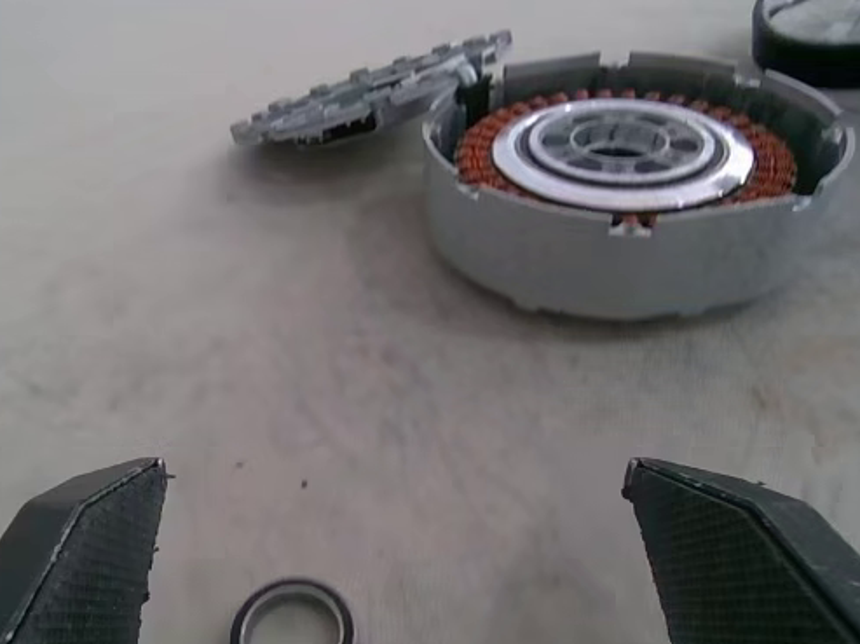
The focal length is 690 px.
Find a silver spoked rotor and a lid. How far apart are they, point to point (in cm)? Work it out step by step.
Silver spoked rotor: at (621, 156), depth ≈ 16.8 cm
Lid: at (374, 100), depth ≈ 18.8 cm
Offset in the image plane ≈ 6.4 cm
Depth offset = 18.8 - 16.8 = 2.0 cm
Distance = √(offset in the image plane² + depth offset²) = √(6.4² + 2.0²) = 6.7 cm
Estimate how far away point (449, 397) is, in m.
0.14
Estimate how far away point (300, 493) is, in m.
0.13
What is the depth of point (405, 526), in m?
0.12
